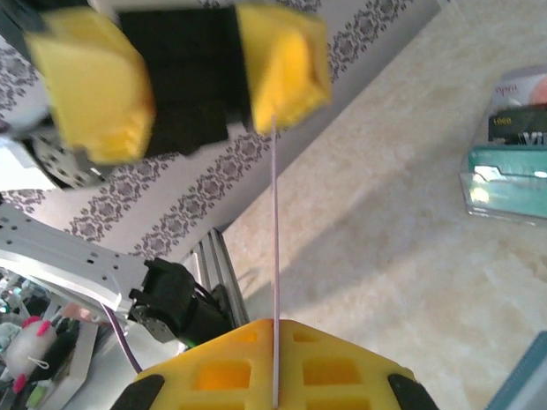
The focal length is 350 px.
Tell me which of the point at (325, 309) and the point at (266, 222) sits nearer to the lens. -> the point at (325, 309)
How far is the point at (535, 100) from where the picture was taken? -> about 12.1 inches
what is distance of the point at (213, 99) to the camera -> about 7.1 inches
